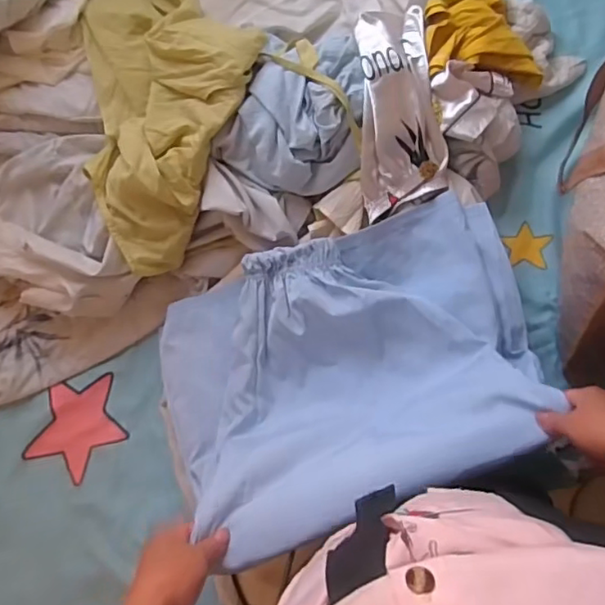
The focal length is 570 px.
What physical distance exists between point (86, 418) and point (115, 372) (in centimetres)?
6.9

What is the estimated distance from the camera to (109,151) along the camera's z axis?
0.780m

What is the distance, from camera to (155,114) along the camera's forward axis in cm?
76.2

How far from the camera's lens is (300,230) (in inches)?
30.81

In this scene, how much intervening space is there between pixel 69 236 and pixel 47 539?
1.287 ft

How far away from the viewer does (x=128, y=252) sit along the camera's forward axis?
2.520 ft

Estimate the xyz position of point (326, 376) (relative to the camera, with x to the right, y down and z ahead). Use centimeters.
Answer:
(3.3, 8.3, 73.3)

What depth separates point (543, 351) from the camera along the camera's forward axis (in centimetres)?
76.6

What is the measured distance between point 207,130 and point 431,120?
0.964 ft

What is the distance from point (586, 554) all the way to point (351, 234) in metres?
0.541

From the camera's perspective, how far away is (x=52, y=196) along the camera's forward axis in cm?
83.4

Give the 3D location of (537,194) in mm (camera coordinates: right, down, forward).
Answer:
(351, -164, 804)

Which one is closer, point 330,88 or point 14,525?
point 330,88

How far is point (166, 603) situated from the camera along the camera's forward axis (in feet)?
1.576

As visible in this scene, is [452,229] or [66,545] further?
[66,545]

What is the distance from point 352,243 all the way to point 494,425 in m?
0.293

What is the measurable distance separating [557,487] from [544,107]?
21.69 inches

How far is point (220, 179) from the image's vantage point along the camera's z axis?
754 millimetres

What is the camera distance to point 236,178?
0.766 meters

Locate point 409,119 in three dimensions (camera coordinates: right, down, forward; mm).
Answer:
(140, -242, 702)
